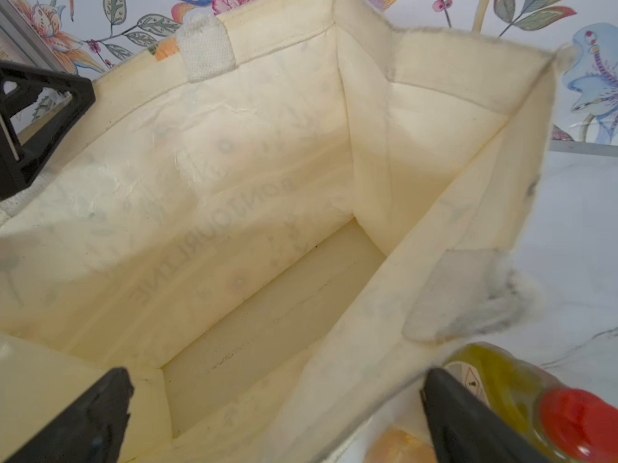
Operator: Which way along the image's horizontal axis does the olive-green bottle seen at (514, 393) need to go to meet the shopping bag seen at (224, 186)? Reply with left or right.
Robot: left
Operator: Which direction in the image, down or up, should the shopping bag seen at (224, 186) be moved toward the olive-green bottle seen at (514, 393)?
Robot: down
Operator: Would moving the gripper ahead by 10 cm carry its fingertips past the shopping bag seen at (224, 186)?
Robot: Nope
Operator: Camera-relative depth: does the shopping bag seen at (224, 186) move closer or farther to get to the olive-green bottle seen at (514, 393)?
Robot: closer
